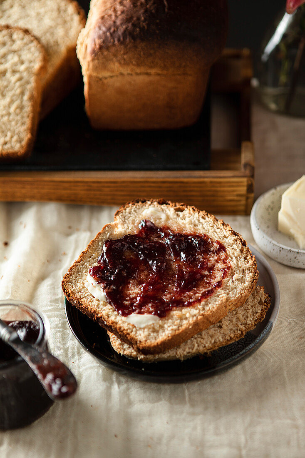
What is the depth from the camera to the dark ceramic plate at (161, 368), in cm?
52.1
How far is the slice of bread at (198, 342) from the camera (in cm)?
52.7
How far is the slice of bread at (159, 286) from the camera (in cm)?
54.3
